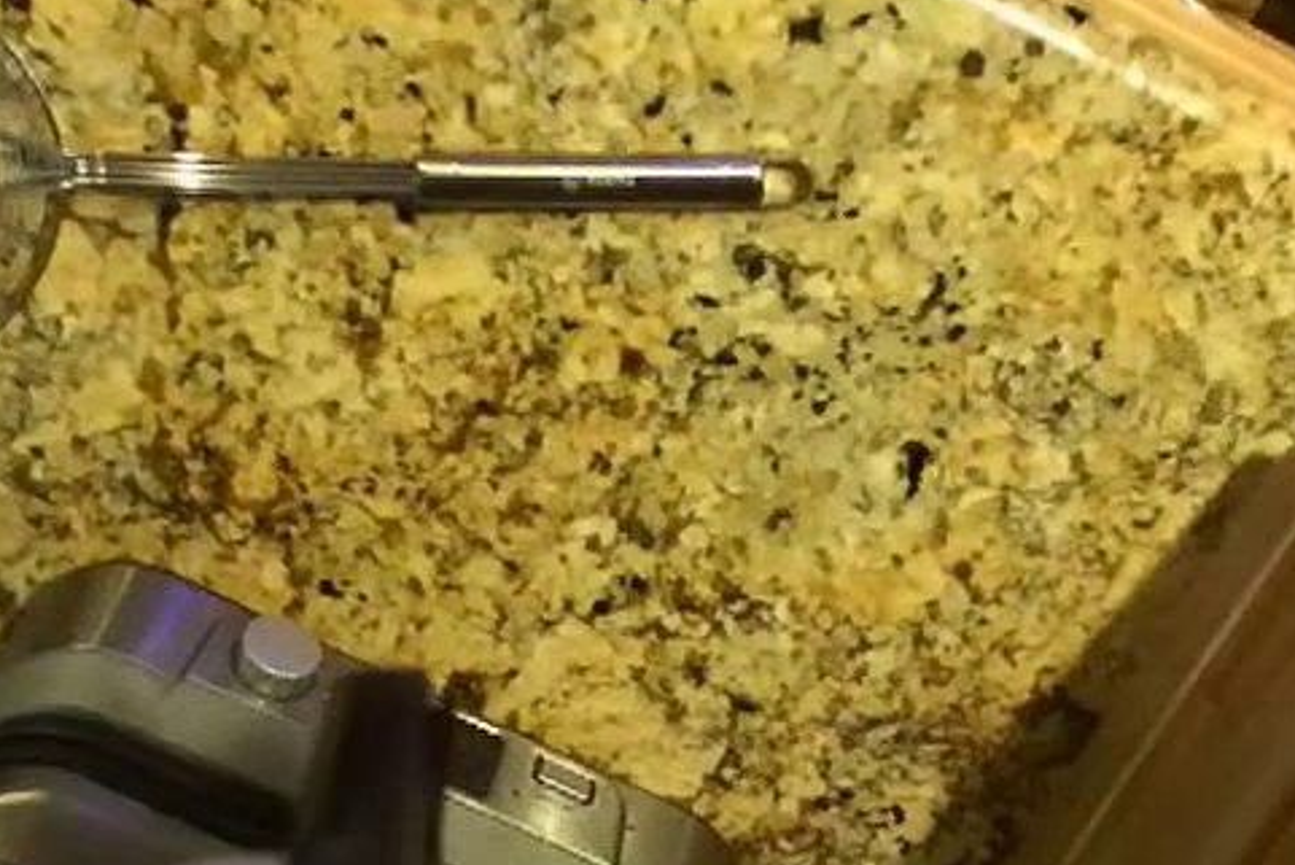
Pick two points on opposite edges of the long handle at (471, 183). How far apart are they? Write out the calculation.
True size ≈ 26.1 cm
Edge pixels: (63, 183), (806, 183)
Size in pixels = 806 - 63 = 743 px
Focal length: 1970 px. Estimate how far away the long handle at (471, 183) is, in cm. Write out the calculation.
Depth = focal length × true size / size in pixels = 1970 × 26.1 / 743 = 69.2 cm
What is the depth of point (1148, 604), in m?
0.737
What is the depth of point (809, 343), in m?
0.708
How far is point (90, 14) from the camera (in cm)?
67.6
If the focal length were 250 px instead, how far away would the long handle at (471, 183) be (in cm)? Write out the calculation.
Depth = focal length × true size / size in pixels = 250 × 26.1 / 743 = 8.8 cm
